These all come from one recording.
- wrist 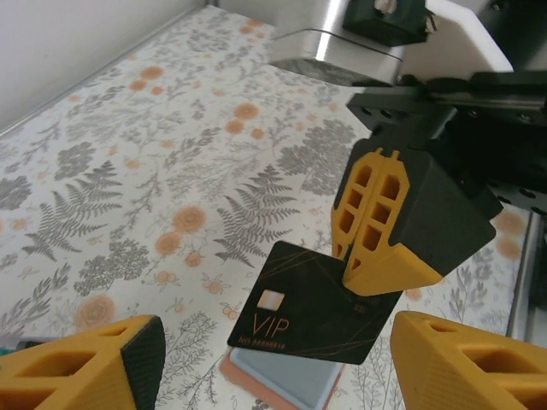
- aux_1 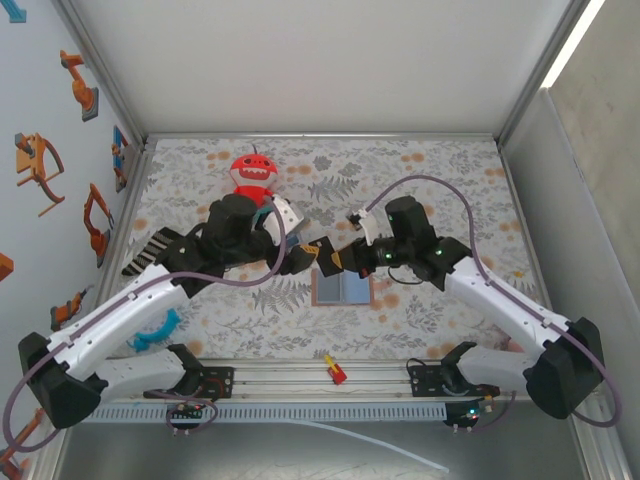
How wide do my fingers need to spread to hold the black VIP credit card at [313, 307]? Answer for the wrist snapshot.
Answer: 5.3 cm
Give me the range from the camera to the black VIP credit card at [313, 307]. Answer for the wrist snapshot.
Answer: 15.9 cm
